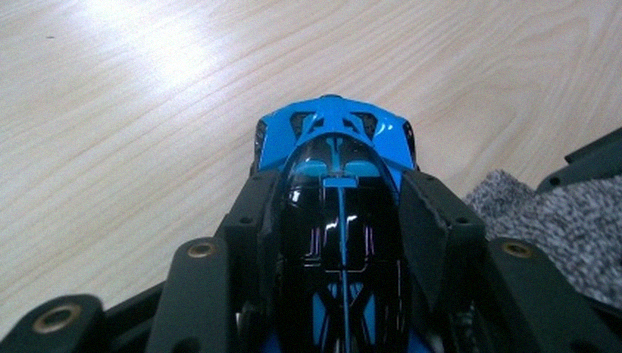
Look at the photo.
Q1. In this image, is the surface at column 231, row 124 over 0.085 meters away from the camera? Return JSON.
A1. {"estimate": true}

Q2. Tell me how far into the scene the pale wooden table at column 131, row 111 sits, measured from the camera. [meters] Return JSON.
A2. {"estimate_m": 0.169}

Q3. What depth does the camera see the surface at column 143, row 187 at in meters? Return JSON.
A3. {"estimate_m": 0.145}

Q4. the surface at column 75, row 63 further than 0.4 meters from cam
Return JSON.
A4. {"estimate": false}

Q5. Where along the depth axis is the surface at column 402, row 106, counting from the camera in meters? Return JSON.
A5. {"estimate_m": 0.177}

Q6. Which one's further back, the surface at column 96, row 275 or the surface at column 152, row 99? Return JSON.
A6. {"estimate": "surface at column 152, row 99"}

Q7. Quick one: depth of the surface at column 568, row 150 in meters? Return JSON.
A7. {"estimate_m": 0.165}

